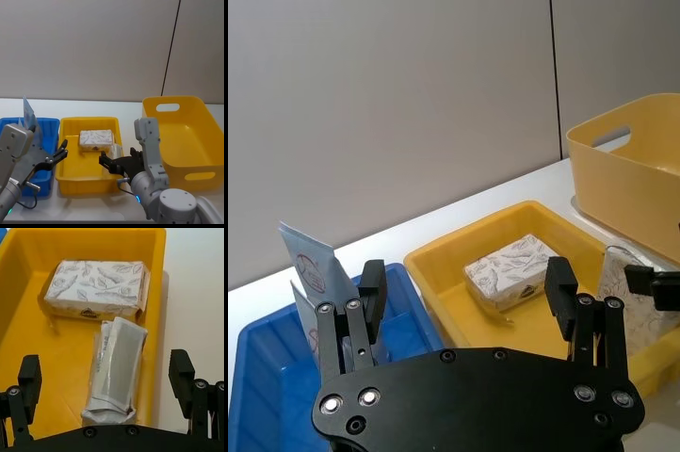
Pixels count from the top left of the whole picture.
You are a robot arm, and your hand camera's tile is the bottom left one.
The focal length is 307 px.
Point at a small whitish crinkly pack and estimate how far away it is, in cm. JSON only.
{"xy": [116, 369], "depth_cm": 17.4}
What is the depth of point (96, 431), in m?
0.12
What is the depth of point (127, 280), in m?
0.31
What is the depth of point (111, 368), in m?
0.17
